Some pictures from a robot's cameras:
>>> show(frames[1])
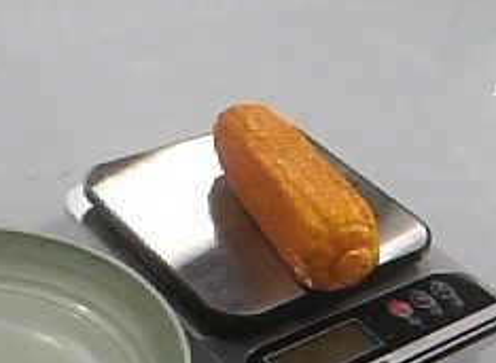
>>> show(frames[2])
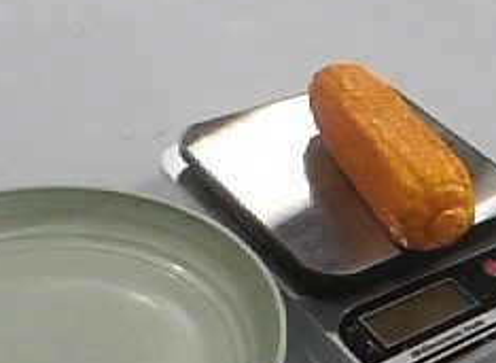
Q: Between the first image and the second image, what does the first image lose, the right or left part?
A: left
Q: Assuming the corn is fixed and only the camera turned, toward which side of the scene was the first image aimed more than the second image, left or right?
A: right
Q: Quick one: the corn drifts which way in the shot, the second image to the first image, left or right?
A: left
